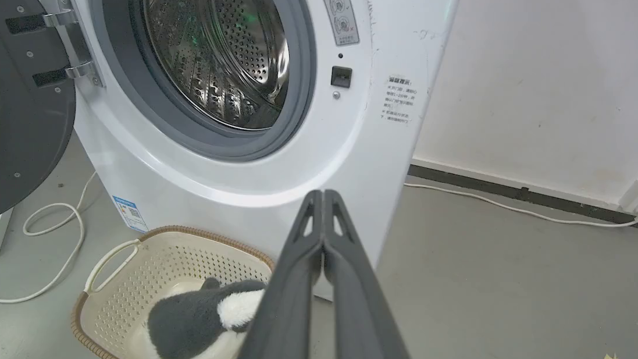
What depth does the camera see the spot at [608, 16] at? The z-distance from the camera to the spot at [608, 16] is 58.5 cm.
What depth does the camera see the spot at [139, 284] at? The z-distance from the camera to the spot at [139, 284] is 54.3 cm.
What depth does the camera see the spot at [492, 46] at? The z-distance from the camera to the spot at [492, 46] is 69.8 cm.
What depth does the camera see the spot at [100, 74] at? The z-distance from the camera to the spot at [100, 74] is 44.7 cm.
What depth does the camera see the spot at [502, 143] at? The z-distance from the camera to the spot at [502, 143] is 81.3 cm.
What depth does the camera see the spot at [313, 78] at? The z-distance from the camera to the spot at [313, 78] is 34.2 cm.
